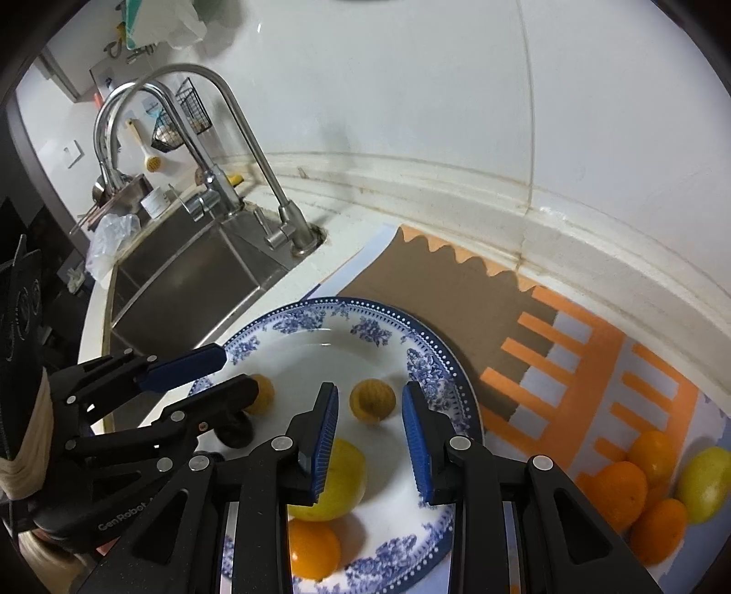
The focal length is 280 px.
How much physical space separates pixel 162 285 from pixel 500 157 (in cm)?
59.3

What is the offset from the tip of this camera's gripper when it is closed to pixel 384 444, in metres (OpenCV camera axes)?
(0.007, 0.037, 0.019)

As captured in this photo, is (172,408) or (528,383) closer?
(172,408)

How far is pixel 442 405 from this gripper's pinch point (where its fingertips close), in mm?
45

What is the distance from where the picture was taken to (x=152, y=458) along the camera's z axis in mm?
76

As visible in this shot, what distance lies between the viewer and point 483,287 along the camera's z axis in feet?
0.638

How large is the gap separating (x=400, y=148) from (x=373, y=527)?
0.292m

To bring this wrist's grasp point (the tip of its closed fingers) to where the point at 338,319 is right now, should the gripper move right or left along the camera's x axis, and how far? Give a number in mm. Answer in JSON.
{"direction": "left", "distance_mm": 24}

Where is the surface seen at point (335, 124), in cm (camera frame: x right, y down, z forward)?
(-3.8, -21.0, 25.9)

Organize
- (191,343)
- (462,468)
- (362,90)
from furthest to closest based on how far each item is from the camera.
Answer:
(191,343)
(362,90)
(462,468)

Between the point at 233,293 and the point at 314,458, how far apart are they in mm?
588

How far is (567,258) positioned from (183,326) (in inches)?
25.77

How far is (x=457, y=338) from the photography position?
180 mm

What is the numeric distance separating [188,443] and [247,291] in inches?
21.97

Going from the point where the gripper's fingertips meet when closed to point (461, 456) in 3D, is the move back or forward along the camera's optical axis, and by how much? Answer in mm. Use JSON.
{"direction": "back", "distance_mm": 59}

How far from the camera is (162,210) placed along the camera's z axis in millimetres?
707

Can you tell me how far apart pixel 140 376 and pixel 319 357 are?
0.122 metres

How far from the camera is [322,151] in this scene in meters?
0.311

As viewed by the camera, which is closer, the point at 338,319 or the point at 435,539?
the point at 435,539

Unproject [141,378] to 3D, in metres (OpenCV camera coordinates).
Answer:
(-0.127, 0.036, 0.116)

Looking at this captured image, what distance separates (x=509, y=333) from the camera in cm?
17.0

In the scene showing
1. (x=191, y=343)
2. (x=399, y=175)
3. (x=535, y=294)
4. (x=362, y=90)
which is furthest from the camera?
(x=191, y=343)

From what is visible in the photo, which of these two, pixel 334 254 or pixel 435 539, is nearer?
pixel 435 539

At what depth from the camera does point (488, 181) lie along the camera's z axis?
0.192 meters

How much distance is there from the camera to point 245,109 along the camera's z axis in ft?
1.126

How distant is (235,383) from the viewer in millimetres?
131

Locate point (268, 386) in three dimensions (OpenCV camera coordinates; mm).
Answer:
(-68, 49, 179)
